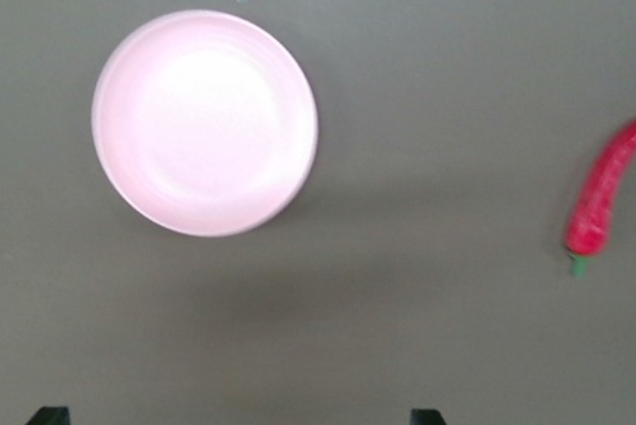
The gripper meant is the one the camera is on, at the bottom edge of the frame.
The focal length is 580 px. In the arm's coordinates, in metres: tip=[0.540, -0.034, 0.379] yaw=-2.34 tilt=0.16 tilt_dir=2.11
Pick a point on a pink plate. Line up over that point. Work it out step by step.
Pink plate: at (203, 102)
Going straight down, the gripper lands at: (283, 176)
Offset right in the image ~ -0.072 m
Offset up in the image ~ 0.066 m
Image right, in the arm's axes = (cos(yaw), sin(yaw)) = (cos(-2.34), sin(-2.34)) = (-0.696, -0.718)
Image up, in the arm's axes = (-sin(yaw), cos(yaw)) = (0.718, -0.696)
Move = offset right * image right + offset up * image up = -0.072 * (-0.696, -0.718) + 0.066 * (0.718, -0.696) = (0.097, 0.006) m
Goal = tip + move = (0.540, -0.034) + (0.097, 0.006) = (0.637, -0.028) m
Length of the move = sqrt(0.097**2 + 0.006**2) = 0.097 m
Lined up before the move (within 0.02 m)? 0.097 >= 0.02, so no
